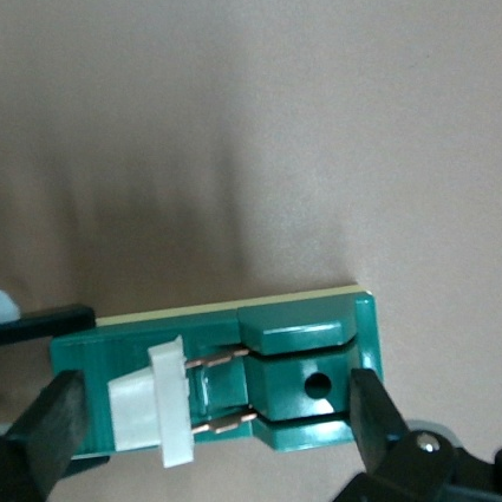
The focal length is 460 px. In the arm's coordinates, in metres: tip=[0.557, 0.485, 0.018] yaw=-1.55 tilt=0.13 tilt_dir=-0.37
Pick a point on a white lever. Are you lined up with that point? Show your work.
White lever: pixel (155, 409)
Spot straight below the gripper: (216, 386)
Offset right in the image ≈ -0.019 m
Offset up in the image ≈ -0.002 m
Image right, in the arm's axes = (cos(yaw), sin(yaw)) = (cos(-1.55), sin(-1.55)) = (0.021, -1.000)
Image up, in the arm's axes = (-sin(yaw), cos(yaw)) = (1.000, 0.021)
Move = offset right × image right + offset up × image up = -0.019 × (0.021, -1.000) + (-0.002) × (1.000, 0.021) = (-0.002, 0.019) m
Target = tip + move = (0.557, 0.485) + (-0.002, 0.019) = (0.555, 0.504) m
Length of the move = √((-0.002)² + 0.019²) = 0.019 m
Lined up (within 0.02 m)? 0.019 < 0.02, so yes
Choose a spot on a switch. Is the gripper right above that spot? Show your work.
Switch: pixel (308, 378)
Spot straight below the gripper: (216, 386)
Offset right in the image ≈ 0.031 m
Offset up in the image ≈ 0.006 m
Image right, in the arm's axes = (cos(yaw), sin(yaw)) = (cos(-1.55), sin(-1.55)) = (0.021, -1.000)
Image up, in the arm's axes = (-sin(yaw), cos(yaw)) = (1.000, 0.021)
Move = offset right × image right + offset up × image up = 0.031 × (0.021, -1.000) + 0.006 × (1.000, 0.021) = (0.007, -0.031) m
Target = tip + move = (0.557, 0.485) + (0.007, -0.031) = (0.564, 0.454) m
Length of the move = √(0.007² + (-0.031)²) = 0.032 m
Lined up (within 0.02 m)? 0.032 ≥ 0.02, so no
